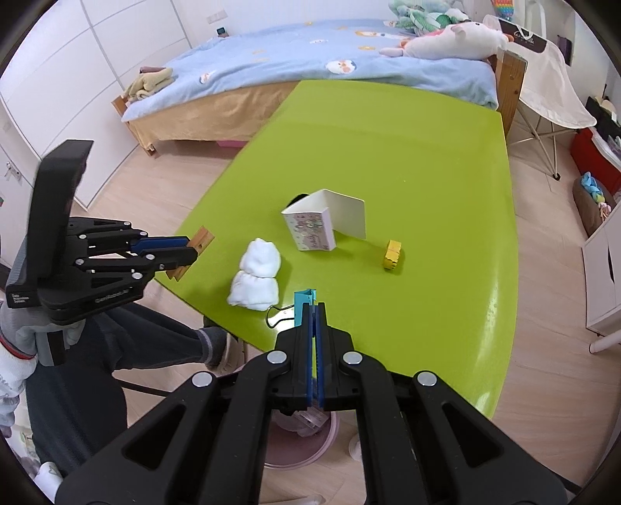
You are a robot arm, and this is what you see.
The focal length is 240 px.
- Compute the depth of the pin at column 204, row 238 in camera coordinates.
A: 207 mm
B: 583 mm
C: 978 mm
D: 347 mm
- A: 207 mm
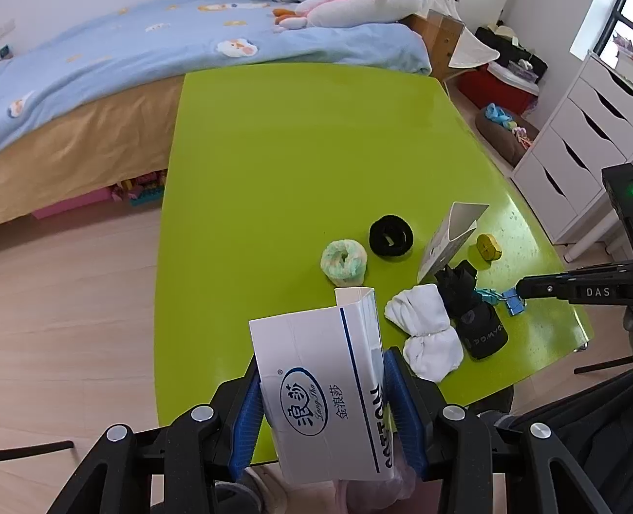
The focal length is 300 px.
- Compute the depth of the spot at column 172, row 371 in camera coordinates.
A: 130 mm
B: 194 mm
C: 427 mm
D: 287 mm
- B: 194 mm
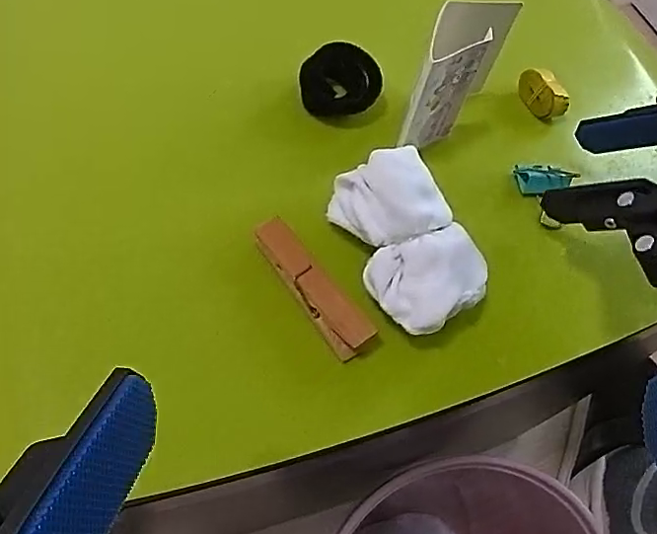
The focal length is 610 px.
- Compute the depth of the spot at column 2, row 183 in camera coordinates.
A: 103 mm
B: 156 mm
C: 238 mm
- C: 238 mm
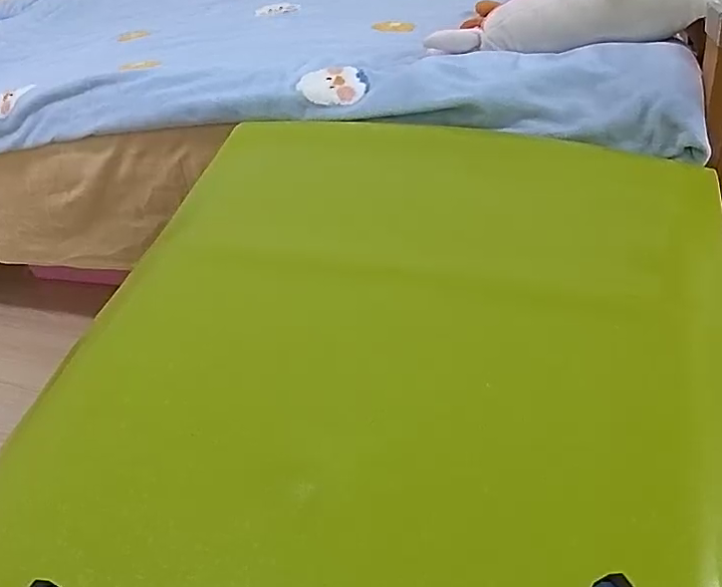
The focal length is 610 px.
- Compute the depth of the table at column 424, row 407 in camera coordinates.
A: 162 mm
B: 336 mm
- B: 336 mm
